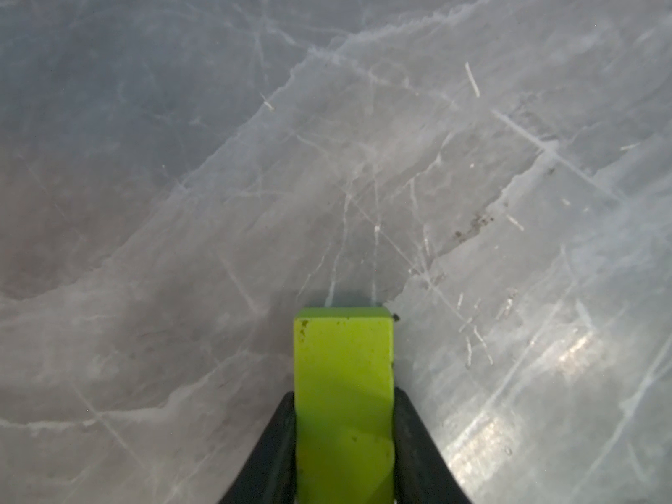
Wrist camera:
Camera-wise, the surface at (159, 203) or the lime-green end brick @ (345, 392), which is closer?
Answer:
the lime-green end brick @ (345, 392)
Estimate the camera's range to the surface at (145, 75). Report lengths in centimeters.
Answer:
around 10.7 cm
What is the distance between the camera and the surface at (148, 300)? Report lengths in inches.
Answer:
around 4.3 in
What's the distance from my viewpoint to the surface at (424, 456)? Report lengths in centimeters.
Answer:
around 6.6 cm
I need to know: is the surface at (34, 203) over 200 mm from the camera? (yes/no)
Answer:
no
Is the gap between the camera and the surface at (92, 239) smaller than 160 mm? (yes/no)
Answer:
yes
